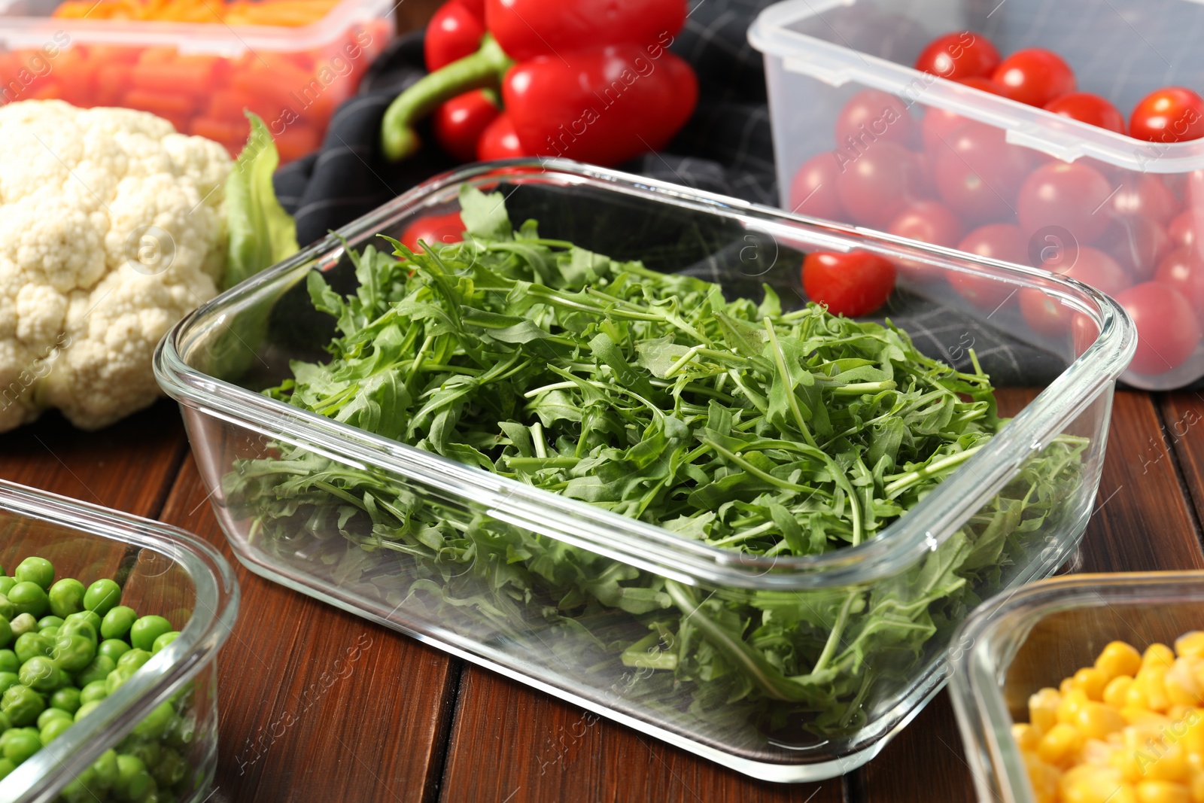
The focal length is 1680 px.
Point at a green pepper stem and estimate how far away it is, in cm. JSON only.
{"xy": [439, 94], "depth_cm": 55.1}
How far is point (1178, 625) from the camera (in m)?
0.331
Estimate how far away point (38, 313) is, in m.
0.447
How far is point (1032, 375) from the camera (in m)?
0.409
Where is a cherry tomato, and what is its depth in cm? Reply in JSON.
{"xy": [1080, 271], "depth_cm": 45.0}
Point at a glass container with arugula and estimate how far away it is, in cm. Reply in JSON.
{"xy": [647, 451], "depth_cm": 35.4}
